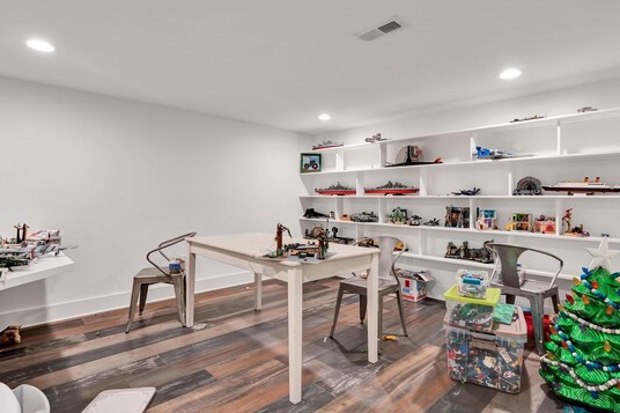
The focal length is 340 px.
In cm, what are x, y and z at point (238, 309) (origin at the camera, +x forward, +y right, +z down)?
(386, -78, 114)

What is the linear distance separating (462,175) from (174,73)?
10.8 feet

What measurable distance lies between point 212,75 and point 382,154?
2437mm

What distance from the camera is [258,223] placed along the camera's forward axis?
5.21 metres

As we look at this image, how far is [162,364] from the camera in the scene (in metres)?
2.62

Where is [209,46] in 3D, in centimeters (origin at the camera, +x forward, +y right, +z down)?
(255, -74, -119)

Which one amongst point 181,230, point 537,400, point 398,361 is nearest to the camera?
point 537,400

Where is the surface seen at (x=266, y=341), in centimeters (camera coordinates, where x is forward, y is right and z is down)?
(299, -37, 116)

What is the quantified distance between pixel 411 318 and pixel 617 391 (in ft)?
5.90

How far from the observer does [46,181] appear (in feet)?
11.6

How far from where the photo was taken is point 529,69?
2.84 metres

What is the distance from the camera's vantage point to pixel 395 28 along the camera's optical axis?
2202 mm

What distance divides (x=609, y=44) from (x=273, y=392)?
3.34 m

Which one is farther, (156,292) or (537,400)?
(156,292)

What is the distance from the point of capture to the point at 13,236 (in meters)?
3.37

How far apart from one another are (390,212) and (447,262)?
1.11 meters

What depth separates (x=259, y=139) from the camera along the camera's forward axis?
5.17 metres

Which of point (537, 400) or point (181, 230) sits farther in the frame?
point (181, 230)

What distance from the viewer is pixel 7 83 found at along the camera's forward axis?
10.8 ft

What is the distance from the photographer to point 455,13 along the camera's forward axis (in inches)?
79.1

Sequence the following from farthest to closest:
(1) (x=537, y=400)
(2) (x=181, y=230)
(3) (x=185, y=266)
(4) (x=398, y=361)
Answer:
(2) (x=181, y=230) > (3) (x=185, y=266) > (4) (x=398, y=361) > (1) (x=537, y=400)

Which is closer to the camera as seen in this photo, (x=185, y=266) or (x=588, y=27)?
(x=588, y=27)

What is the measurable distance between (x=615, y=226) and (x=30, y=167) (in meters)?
5.53
